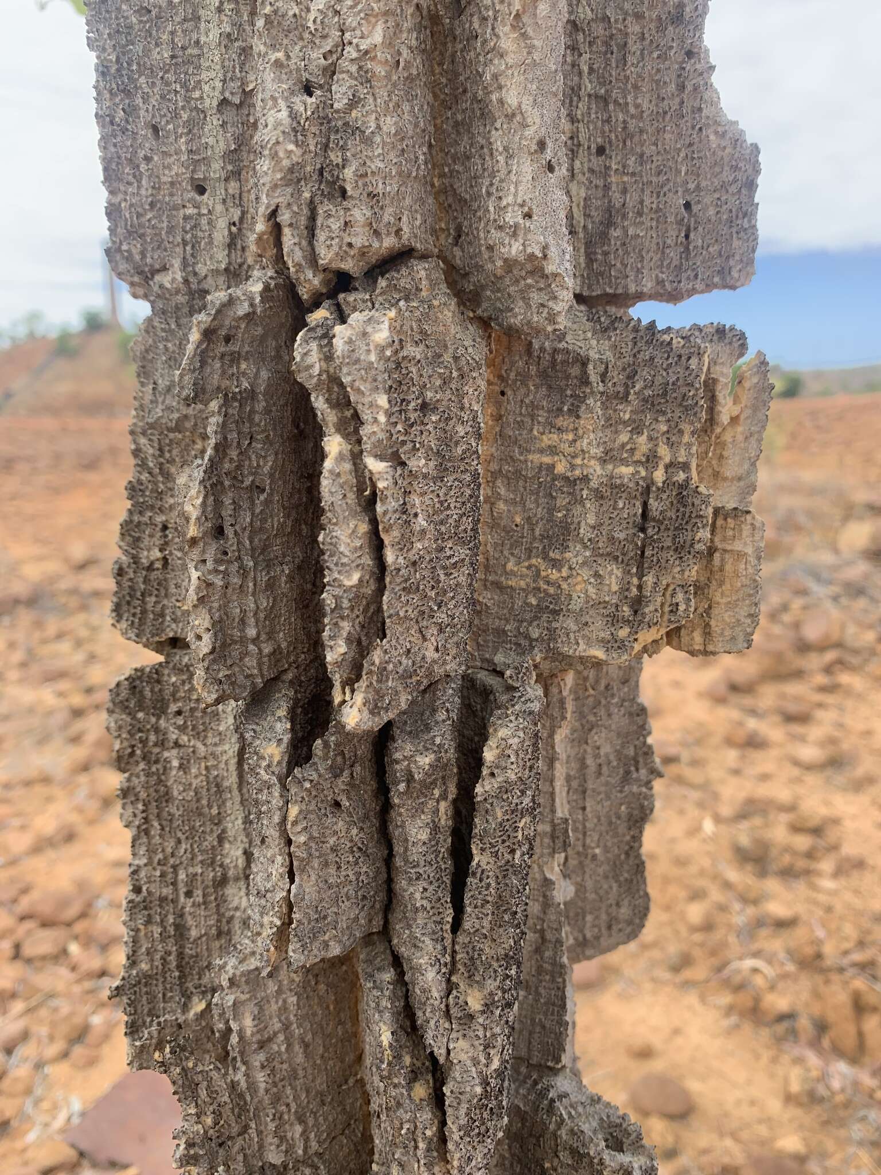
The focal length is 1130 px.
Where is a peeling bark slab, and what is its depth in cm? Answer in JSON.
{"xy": [406, 483], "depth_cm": 24.1}
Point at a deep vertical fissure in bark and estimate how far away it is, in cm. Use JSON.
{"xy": [467, 792], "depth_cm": 28.1}
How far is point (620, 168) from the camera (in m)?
0.288
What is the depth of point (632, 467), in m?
0.280
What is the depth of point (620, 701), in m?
0.355
